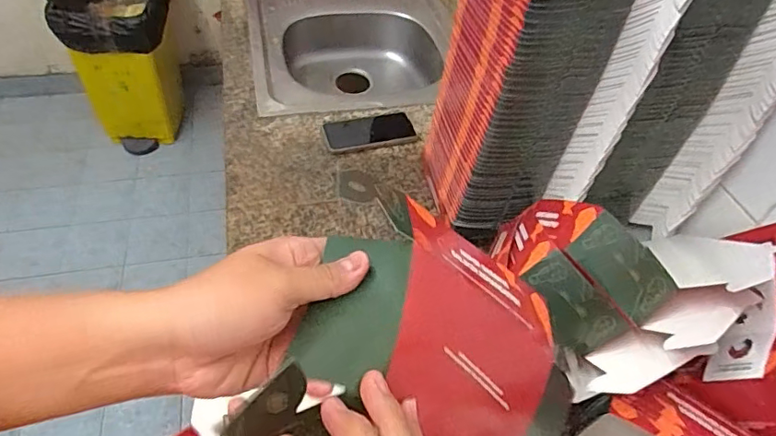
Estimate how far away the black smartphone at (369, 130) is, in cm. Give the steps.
Opposite edges: (325, 139), (413, 126)
Actual span across the line of sight: about 16.6 cm
Span in the image = sqrt((413 - 325)^2 + (139 - 126)^2) = 89 px
Focal length: about 520 px
Distance from the camera = focal length * actual span / span in the image = 520 * 16.6 / 89 = 97.0 cm
